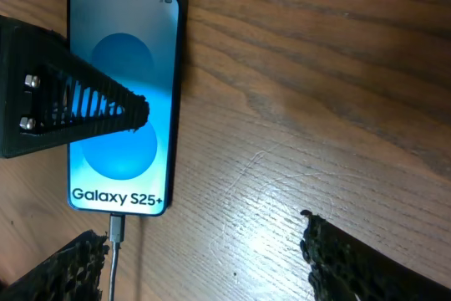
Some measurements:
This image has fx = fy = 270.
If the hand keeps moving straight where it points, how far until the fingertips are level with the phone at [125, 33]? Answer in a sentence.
For the fingertips to be even with the phone at [125, 33], the arm must advance 132 mm.
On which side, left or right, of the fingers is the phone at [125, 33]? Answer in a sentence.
In this image, the phone at [125, 33] sits on the gripper's left.
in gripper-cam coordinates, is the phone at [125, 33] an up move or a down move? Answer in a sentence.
From the wrist cam's viewpoint, getting the tool on the phone at [125, 33] means going up.
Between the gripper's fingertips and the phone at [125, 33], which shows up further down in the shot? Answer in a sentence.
The gripper's fingertips are further down in the shot.
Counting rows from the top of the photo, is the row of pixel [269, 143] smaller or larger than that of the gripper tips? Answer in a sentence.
The row number is smaller for pixel [269, 143].
